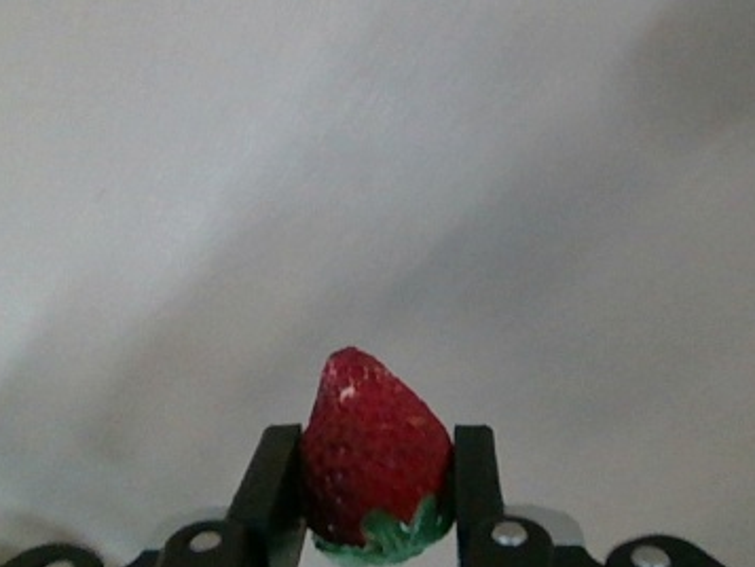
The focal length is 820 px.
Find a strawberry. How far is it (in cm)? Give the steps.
Location: (373, 443)
Edges: (376, 360), (376, 563)
Apparent size = 563 - 360 = 203 px
Actual size: about 3.3 cm
Distance from the camera = focal length * actual size / apparent size = 820 * 3.3 / 203 = 13.3 cm
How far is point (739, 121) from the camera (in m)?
0.227
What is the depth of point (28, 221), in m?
0.324
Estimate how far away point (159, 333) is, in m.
0.327
